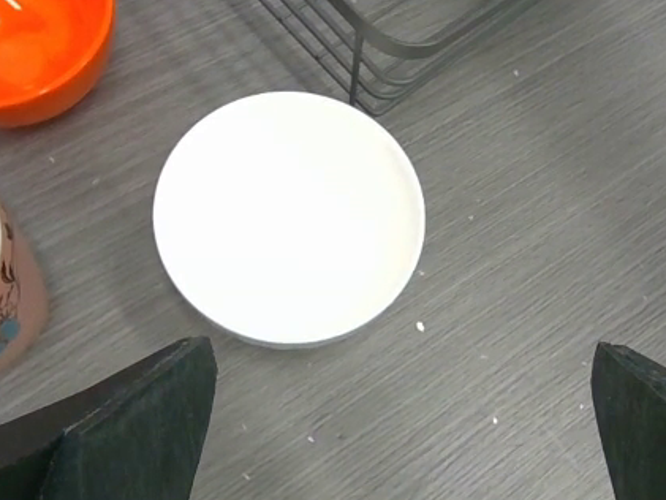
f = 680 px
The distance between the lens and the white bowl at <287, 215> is 31.1 centimeters.
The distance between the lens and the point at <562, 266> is 37.8 centimeters.
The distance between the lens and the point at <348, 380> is 34.7 centimeters.
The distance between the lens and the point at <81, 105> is 38.3 centimeters.
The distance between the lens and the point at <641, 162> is 40.4 centimeters.
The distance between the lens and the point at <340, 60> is 37.1 centimeters.
